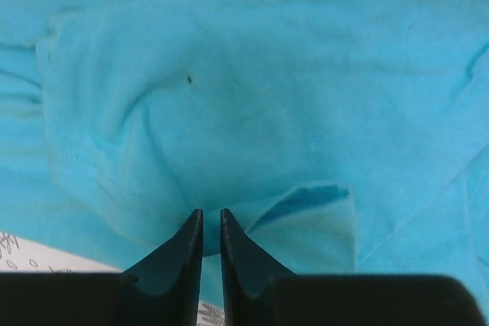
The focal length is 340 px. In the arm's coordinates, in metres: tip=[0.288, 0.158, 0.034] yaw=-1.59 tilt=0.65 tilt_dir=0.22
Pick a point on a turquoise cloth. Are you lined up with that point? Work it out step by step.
Turquoise cloth: pixel (308, 98)
Going straight down, the gripper lands at: (214, 210)
Error right in the picture ≈ 0.039 m
Error up in the picture ≈ 0.051 m
Picture right, in the arm's axes = (cos(yaw), sin(yaw)) = (cos(-1.59), sin(-1.59)) = (-0.019, -1.000)
Picture up, in the arm's axes = (-sin(yaw), cos(yaw)) = (1.000, -0.019)
Move = error right × picture right + error up × picture up = 0.039 × (-0.019, -1.000) + 0.051 × (1.000, -0.019) = (0.050, -0.040) m
Target = tip + move = (0.288, 0.158) + (0.050, -0.040) = (0.338, 0.118) m
Distance to move = √(0.050² + (-0.040)²) = 0.064 m
Lined up (within 0.02 m)? 0.064 ≥ 0.02, so no
